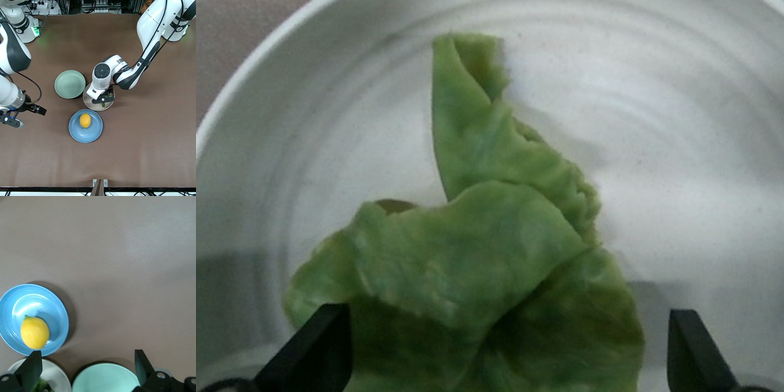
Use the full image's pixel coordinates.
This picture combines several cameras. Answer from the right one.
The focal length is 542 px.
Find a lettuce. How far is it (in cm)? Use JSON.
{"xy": [486, 307], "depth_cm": 14.2}
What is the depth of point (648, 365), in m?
0.165
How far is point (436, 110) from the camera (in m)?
0.140
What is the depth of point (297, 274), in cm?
14.9
